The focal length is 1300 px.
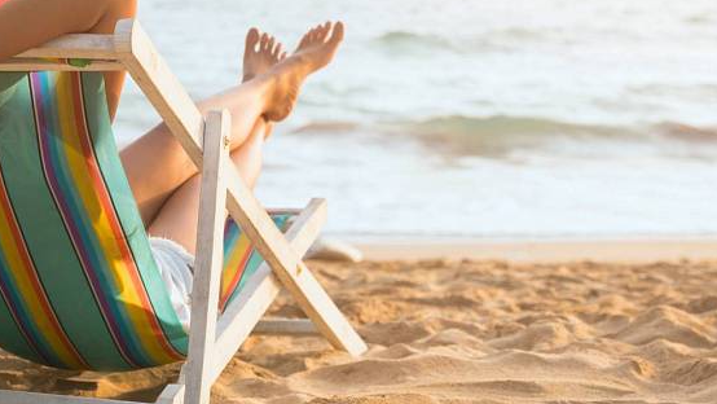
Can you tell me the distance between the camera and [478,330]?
406 cm

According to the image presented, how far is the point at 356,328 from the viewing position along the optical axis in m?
4.15

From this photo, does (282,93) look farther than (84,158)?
Yes

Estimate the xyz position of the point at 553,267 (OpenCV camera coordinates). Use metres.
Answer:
(0.79, 0.26, 5.39)

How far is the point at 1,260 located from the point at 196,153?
18.0 inches

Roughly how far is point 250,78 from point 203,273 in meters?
1.22

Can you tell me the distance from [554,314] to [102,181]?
216 centimetres

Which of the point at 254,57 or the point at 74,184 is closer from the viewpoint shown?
the point at 74,184

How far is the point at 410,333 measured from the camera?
13.2 ft

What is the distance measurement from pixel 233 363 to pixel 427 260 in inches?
79.5

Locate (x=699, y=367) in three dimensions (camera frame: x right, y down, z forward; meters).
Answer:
(0.89, 0.43, 3.46)

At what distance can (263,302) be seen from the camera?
324 centimetres

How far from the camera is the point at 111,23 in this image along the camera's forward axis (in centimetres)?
237

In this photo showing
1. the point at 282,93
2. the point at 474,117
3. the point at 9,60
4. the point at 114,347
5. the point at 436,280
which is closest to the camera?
the point at 9,60

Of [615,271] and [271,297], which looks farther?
[615,271]

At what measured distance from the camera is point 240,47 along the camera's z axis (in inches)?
570

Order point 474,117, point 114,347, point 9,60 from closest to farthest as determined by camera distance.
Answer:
1. point 9,60
2. point 114,347
3. point 474,117

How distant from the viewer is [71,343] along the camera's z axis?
2.92 meters

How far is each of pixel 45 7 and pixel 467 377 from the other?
1.63 meters

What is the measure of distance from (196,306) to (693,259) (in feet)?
11.6

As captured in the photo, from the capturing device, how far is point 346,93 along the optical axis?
11486 mm

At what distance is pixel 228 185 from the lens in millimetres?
2759

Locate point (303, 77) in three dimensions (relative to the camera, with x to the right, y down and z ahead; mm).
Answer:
(-157, -355, 3673)
